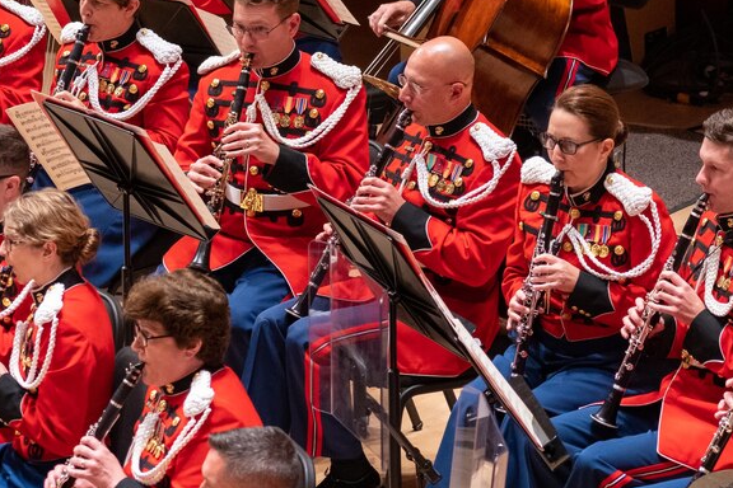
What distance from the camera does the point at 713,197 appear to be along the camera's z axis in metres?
10.6

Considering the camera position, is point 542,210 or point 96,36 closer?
point 542,210

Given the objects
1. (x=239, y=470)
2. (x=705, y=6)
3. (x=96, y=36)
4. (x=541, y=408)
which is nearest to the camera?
(x=239, y=470)

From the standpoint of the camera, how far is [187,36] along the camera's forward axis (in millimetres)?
14607

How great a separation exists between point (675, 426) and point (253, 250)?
2.67 m

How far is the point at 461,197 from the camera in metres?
11.8

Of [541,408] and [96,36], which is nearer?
[541,408]

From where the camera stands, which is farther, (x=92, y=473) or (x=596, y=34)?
(x=596, y=34)

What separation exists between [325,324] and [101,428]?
42.7 inches

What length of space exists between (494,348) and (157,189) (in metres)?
1.27

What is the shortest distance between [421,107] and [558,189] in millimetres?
882

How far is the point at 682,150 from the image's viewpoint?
58.4ft

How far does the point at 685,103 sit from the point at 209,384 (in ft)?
31.4

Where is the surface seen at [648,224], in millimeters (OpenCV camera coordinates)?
(769, -54, 11160)

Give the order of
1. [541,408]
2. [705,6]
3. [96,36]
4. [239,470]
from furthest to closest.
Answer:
[705,6] > [96,36] > [541,408] > [239,470]

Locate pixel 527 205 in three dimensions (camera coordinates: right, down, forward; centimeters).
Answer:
(46, -11, 1172)

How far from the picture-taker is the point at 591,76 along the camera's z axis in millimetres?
13975

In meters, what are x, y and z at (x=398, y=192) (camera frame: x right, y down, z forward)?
(0.09, -0.15, 11.89)

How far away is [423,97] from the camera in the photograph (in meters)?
11.9

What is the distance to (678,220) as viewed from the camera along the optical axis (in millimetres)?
15959

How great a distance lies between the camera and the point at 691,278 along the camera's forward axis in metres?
10.8

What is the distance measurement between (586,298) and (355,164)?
191 cm

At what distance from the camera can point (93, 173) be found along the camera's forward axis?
1207 centimetres
